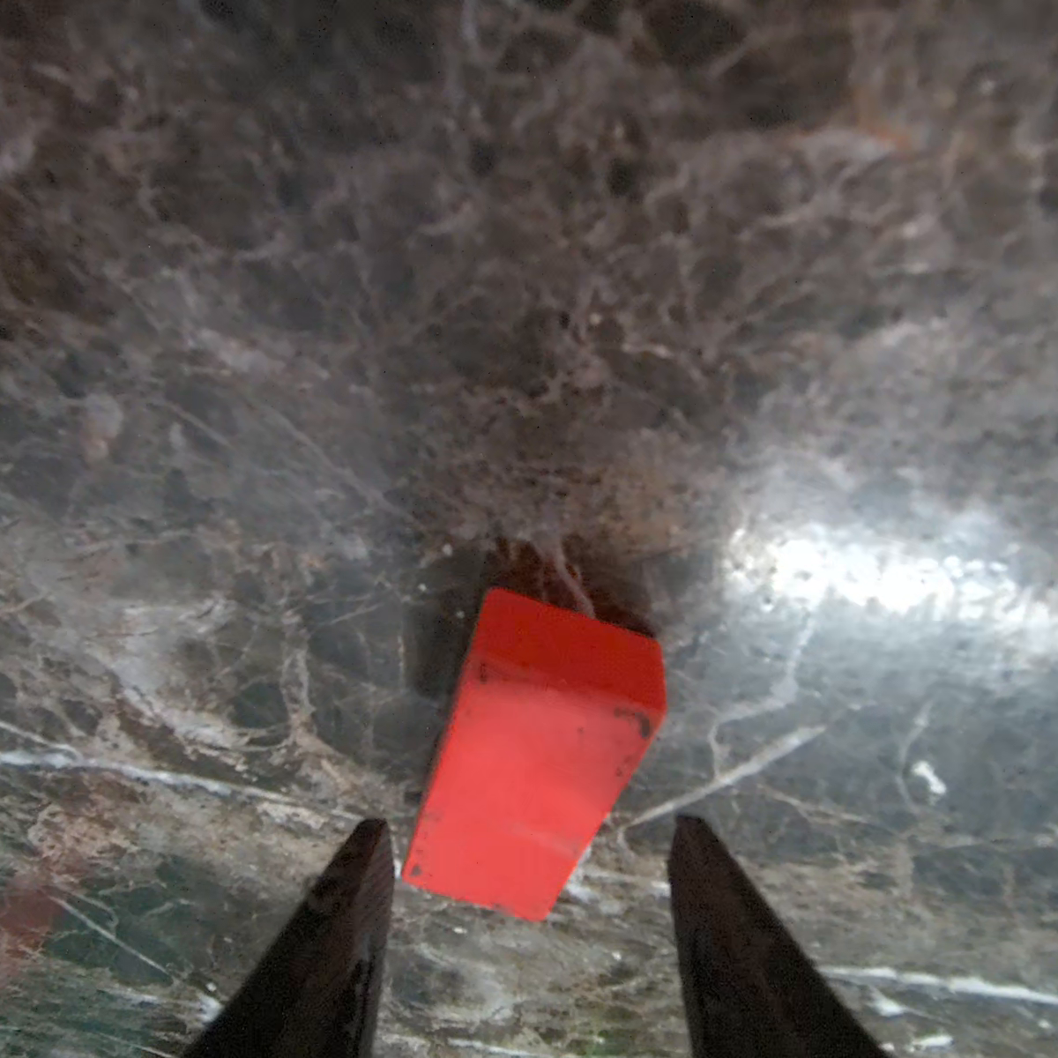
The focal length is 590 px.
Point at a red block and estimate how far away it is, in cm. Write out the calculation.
Position in the image: (557, 718)
Edges: (446, 733), (621, 789)
Apparent span = sqrt((621 - 446)**2 + (789 - 733)**2) = 184 px
Actual span ~ 2.9 cm
Depth = focal length * actual span / apparent span = 590 * 2.9 / 184 = 9.3 cm
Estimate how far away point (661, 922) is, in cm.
13.8
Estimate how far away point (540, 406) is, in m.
0.081
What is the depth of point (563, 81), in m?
0.064
